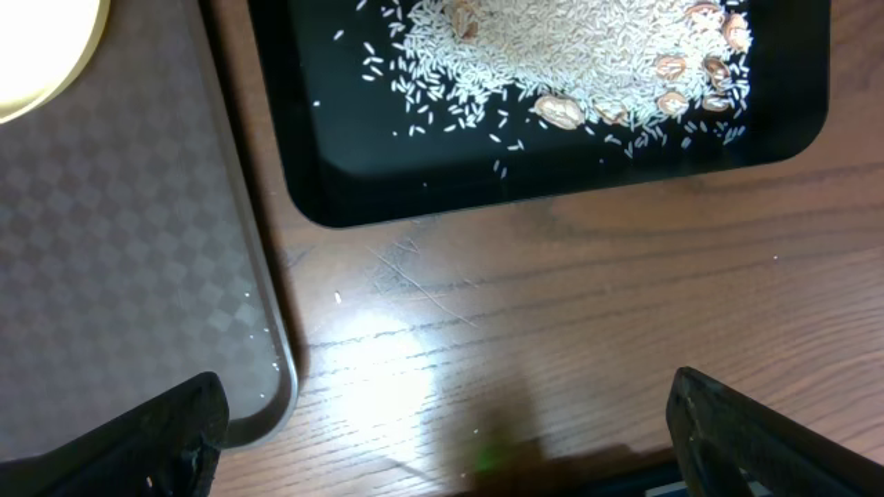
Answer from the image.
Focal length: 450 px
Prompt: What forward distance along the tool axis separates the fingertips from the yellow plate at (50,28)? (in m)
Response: 0.19 m more.

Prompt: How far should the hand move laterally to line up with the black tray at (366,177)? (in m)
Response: From here, 0.04 m left.

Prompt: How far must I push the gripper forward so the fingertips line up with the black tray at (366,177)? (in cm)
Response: 18 cm in the pointing direction.

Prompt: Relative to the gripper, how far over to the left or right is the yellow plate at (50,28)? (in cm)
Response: 21 cm left.

